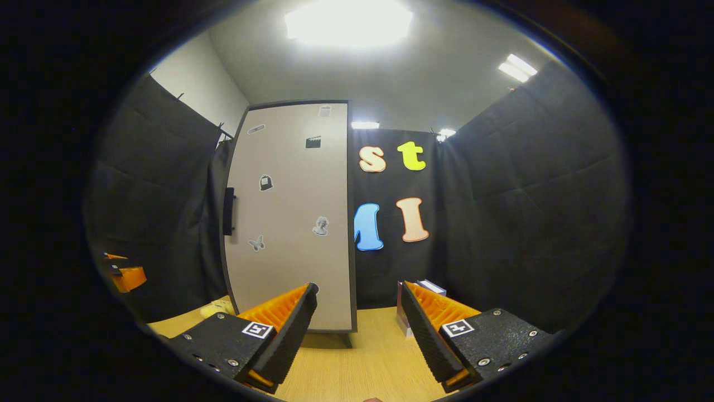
The surface at <367, 112> has a depth from the camera of 220.2 cm.
distance from the surface at <303, 134> to the surface at <312, 219> is roughly 27.1 cm
The distance of the surface at <367, 112> from the surface at <277, 221> is about 239.2 cm.
The range from the camera to the surface at <303, 134> is 44.5 cm.
In this image, the depth of the surface at <277, 221> is roughly 39.9 cm.
Between the surface at <428, 186> and the surface at <419, 306>, the distance is 114.0 cm.
Of the surface at <428, 186> and the surface at <357, 114>, the one with the larger depth is the surface at <357, 114>.
